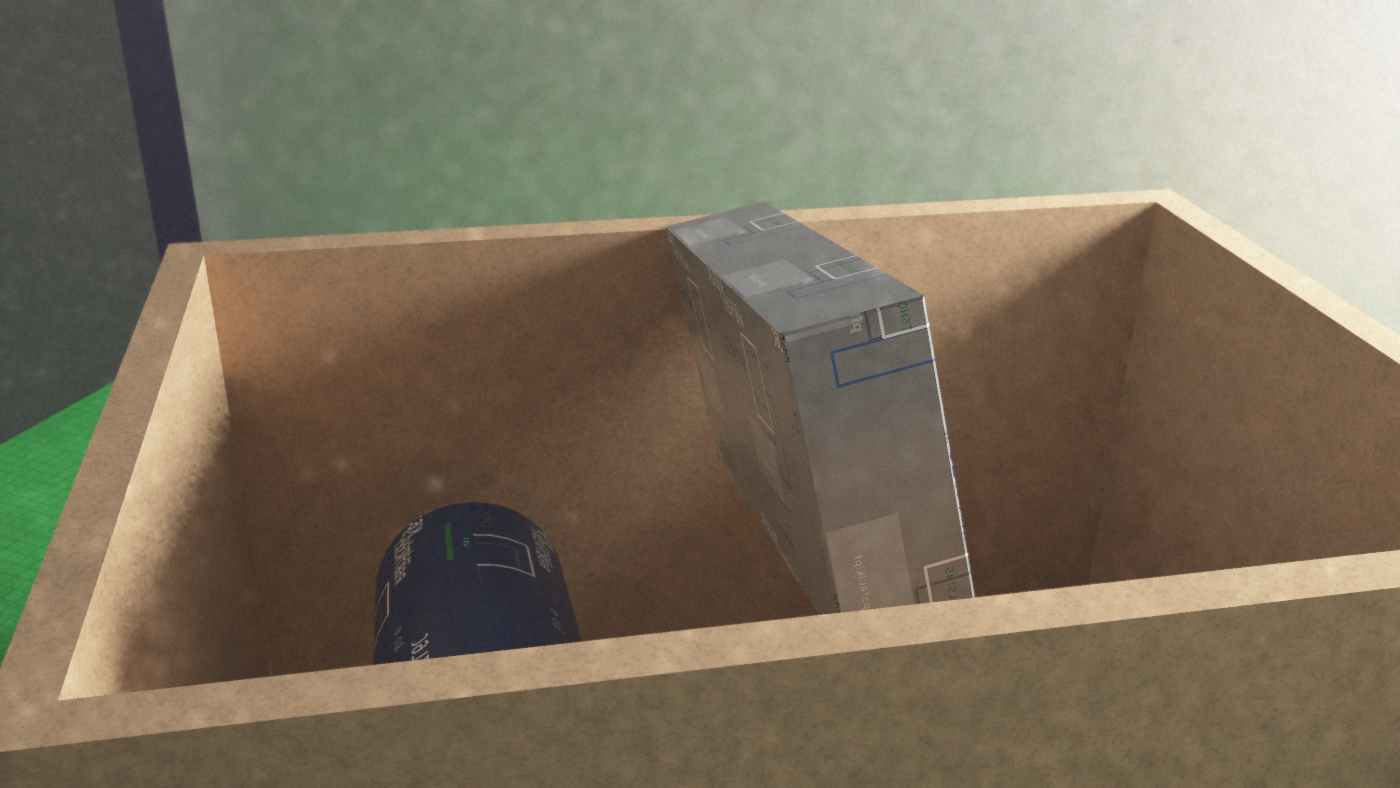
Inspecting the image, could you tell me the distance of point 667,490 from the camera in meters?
0.54

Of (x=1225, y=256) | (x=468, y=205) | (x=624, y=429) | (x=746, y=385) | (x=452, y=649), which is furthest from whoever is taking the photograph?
(x=468, y=205)

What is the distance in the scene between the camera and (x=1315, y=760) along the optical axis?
12.56 inches

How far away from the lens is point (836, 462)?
0.34m

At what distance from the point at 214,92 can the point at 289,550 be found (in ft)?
1.53

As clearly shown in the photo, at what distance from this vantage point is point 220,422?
0.47 m

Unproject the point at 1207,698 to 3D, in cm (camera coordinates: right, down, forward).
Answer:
(11.3, 6.8, 30.2)

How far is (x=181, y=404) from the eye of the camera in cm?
40.2

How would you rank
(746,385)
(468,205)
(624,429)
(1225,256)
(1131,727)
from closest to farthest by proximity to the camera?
(1131,727)
(746,385)
(1225,256)
(624,429)
(468,205)

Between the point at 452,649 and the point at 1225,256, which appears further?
the point at 1225,256

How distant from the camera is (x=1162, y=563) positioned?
54.4 centimetres

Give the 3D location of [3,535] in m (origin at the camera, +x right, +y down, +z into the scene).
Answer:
(-0.361, 0.073, 0.701)

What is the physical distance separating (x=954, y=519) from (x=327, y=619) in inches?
11.31

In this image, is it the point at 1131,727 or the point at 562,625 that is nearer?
the point at 1131,727

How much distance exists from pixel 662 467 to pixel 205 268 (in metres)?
0.18

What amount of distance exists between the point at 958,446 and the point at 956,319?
59 millimetres

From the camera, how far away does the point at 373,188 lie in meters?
0.86

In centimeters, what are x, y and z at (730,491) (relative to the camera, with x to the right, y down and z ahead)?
(1.2, 3.9, 54.8)

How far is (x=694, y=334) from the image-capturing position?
0.49 metres

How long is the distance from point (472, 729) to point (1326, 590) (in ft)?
0.61

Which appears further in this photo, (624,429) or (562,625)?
(624,429)

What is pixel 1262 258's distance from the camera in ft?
1.56

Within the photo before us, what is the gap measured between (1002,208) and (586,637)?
243 millimetres
